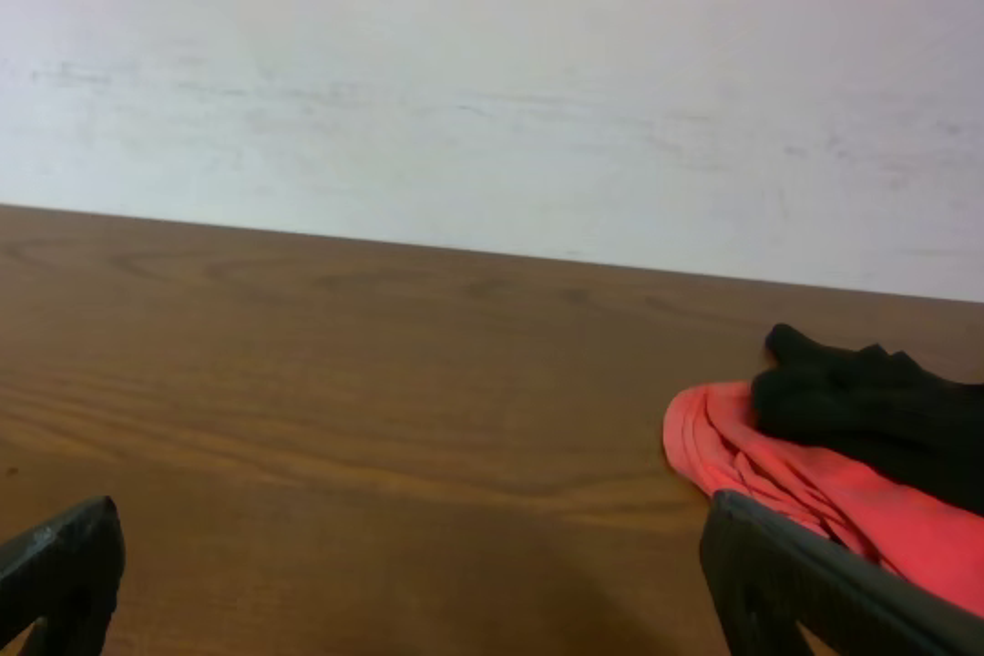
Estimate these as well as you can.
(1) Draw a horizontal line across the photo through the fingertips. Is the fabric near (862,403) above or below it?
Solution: above
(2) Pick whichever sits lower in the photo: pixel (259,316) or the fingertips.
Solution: the fingertips
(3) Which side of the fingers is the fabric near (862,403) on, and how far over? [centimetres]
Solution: 27.9 cm to the right
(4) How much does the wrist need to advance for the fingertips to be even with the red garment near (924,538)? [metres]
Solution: 0.137 m
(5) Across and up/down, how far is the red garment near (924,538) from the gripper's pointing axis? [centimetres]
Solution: 24.0 cm to the right / 13.2 cm down
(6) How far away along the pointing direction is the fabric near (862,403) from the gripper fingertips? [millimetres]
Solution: 238 mm
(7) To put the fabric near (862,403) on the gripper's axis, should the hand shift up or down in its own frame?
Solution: down
